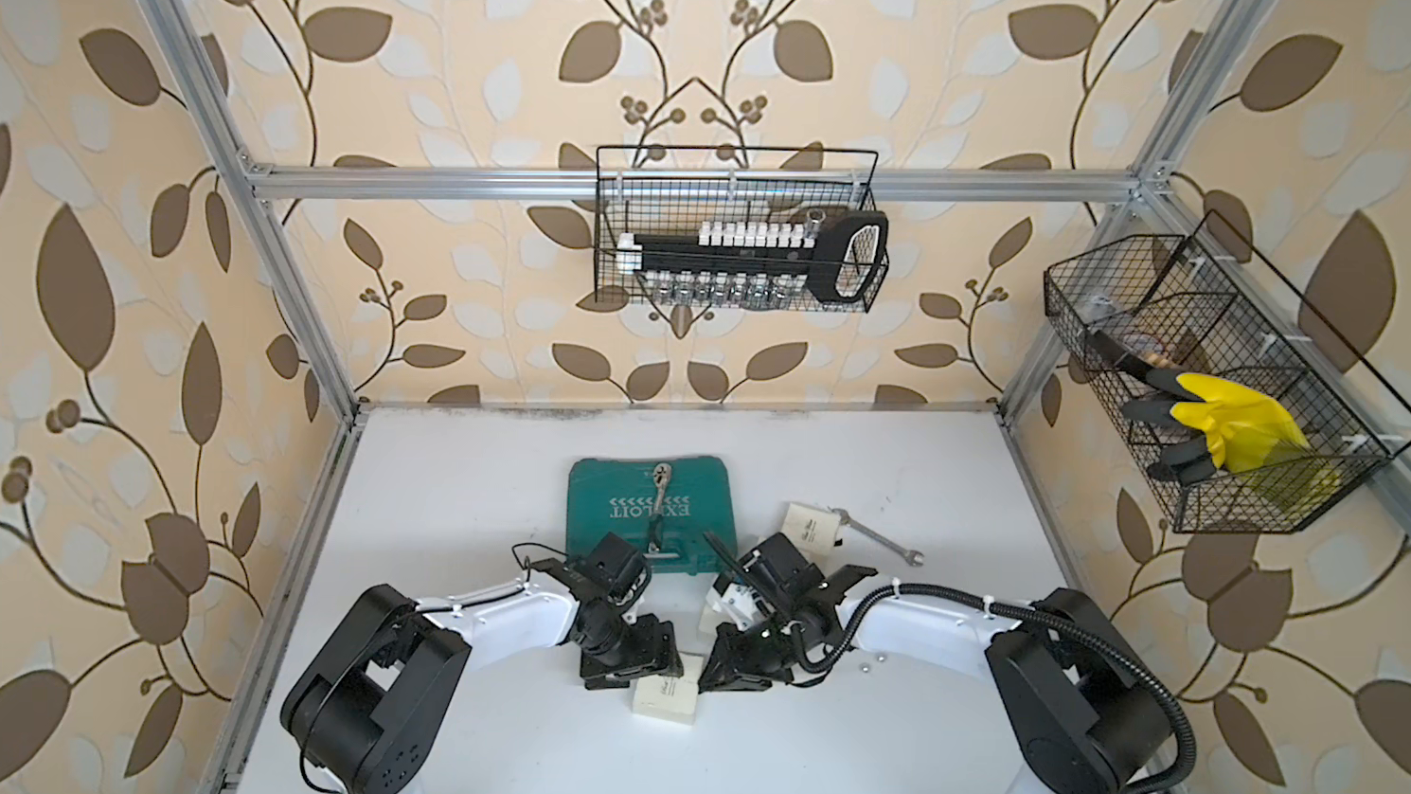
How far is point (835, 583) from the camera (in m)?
0.692
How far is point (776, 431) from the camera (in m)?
1.224
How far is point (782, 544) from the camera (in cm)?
76.7
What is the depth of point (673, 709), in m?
0.863
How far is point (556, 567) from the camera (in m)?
0.709
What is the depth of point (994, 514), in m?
1.088
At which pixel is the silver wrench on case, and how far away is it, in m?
(661, 475), 1.047 m
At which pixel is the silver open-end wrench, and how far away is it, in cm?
(914, 556), 102.9 cm
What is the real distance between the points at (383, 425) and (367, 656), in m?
0.803
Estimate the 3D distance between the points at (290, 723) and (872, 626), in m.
0.481
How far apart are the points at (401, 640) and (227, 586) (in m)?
0.546
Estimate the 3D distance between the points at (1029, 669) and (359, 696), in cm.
46.3
